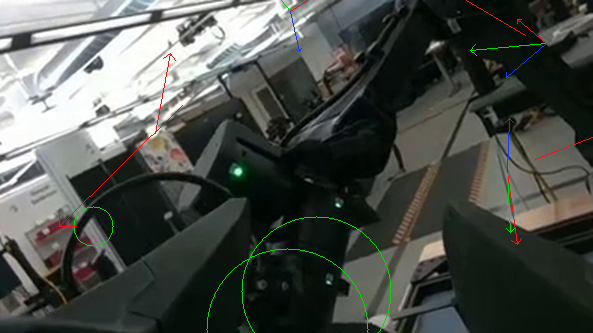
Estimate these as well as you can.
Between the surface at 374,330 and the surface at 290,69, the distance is 475.5 cm.
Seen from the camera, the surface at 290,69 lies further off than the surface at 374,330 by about 462.9 cm.
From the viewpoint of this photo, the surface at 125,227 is 458.4 cm away.
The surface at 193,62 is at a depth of 489.5 cm.
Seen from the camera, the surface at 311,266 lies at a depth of 34.3 cm.
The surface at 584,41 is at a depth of 105.7 cm.
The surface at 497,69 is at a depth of 117.6 cm.
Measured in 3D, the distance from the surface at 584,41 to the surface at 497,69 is 19.6 cm.
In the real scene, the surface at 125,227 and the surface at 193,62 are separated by 173.8 cm, point to point.
